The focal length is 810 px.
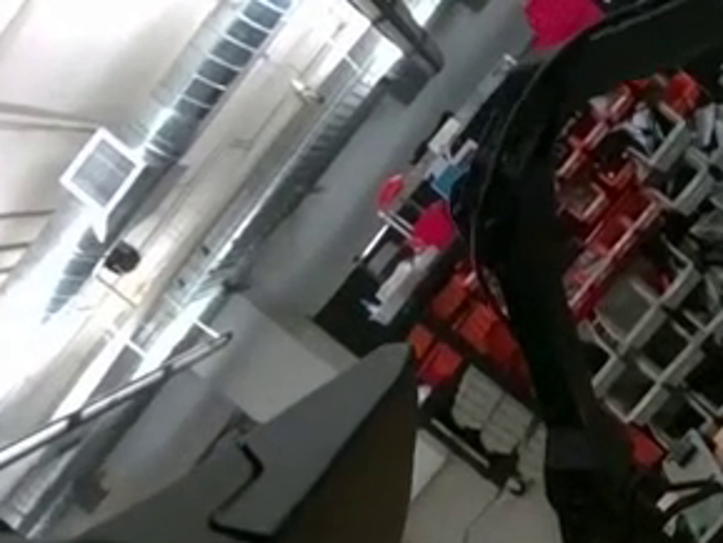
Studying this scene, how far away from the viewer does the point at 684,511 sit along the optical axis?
2.224 feet

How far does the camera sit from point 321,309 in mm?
4905

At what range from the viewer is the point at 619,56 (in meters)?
0.46

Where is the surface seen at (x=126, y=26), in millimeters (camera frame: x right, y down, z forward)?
(-1047, -1118, 3832)

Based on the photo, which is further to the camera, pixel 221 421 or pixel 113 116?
pixel 221 421

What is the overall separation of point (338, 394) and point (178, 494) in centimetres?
2.3

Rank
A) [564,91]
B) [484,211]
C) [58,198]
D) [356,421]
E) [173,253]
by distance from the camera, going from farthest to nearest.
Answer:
[173,253] → [58,198] → [484,211] → [564,91] → [356,421]

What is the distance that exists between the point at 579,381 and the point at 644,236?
1.70 metres

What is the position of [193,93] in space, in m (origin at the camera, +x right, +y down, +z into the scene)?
(-0.798, -0.872, 4.090)

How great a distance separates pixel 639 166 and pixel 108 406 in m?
3.68

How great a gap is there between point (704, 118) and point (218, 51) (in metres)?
2.63

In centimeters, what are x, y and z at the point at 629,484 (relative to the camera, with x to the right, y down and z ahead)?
(22.0, 17.5, 64.5)

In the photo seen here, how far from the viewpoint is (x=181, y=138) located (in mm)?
4163

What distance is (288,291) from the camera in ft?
16.17

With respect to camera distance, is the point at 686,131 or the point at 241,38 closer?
the point at 686,131

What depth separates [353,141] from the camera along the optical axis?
4.82 m

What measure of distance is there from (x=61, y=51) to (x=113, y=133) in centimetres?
56.4

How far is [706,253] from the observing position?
7.082ft

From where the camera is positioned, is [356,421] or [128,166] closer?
[356,421]

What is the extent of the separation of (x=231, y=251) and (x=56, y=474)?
61.06 inches

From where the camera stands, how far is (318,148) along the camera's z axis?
483.1cm

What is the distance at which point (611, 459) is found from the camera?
2.086ft

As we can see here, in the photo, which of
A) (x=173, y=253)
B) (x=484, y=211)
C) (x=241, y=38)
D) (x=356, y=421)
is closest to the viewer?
(x=356, y=421)
